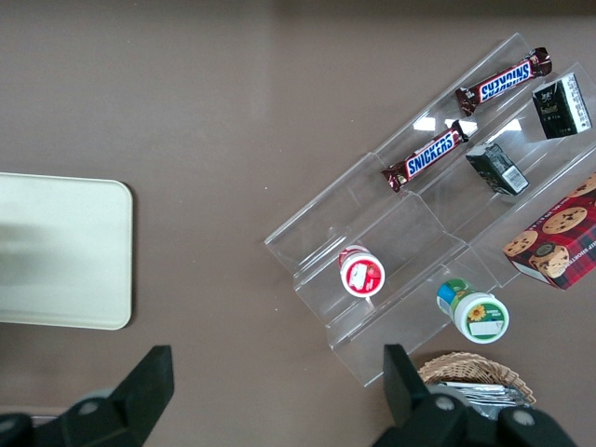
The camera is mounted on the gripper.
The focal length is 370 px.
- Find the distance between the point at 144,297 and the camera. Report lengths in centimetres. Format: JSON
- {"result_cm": 63.7}
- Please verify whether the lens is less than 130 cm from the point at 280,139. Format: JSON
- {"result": true}
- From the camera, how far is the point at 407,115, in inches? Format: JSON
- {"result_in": 23.0}
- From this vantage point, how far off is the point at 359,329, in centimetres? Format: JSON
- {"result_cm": 52.0}
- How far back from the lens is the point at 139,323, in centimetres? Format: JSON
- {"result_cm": 64.4}
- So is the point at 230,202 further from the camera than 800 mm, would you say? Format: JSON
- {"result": false}
